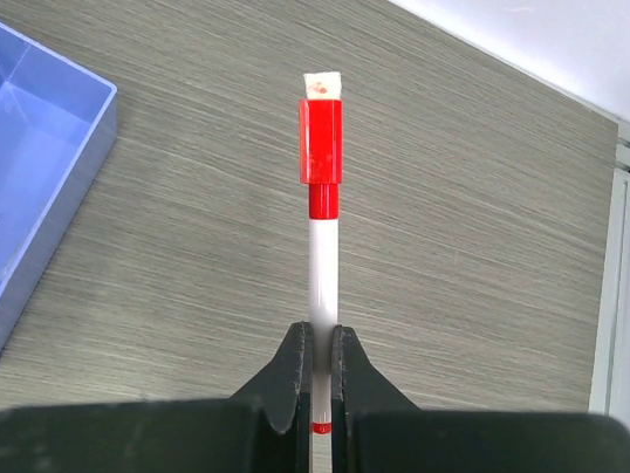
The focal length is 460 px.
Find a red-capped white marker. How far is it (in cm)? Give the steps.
Pixel: (321, 111)
Opposite edges: (321, 73), (321, 432)
Size in the image = 432 − 73 = 359 px
Real size ≈ 9.9 cm
Distance from the camera = focal length × real size / size in the image = 460 × 9.9 / 359 = 12.7 cm
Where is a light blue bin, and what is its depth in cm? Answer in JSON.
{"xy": [36, 116], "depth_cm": 28.8}
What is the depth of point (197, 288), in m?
0.316
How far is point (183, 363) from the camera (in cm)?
30.8
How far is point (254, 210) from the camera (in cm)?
33.7
